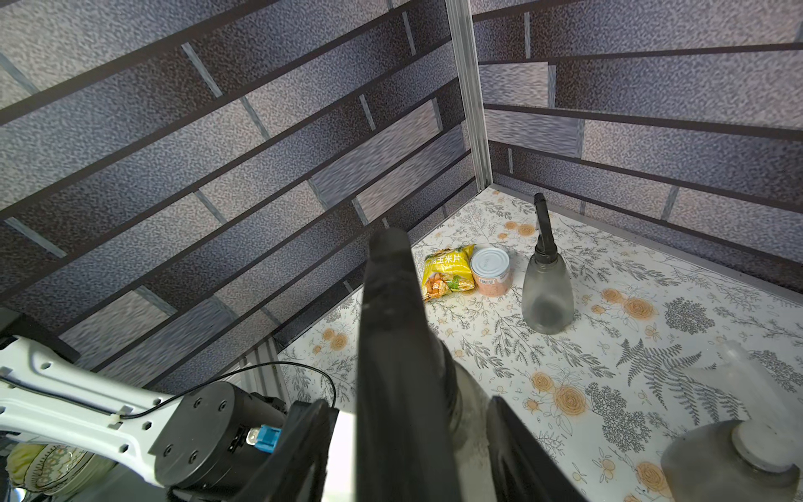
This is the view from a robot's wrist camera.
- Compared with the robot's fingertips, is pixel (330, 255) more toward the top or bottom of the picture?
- top
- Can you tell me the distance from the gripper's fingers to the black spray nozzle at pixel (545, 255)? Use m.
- 0.375 m
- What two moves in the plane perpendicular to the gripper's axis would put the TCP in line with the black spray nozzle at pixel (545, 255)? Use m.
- right by 0.199 m, then down by 0.096 m
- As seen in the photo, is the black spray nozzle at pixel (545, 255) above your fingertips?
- yes
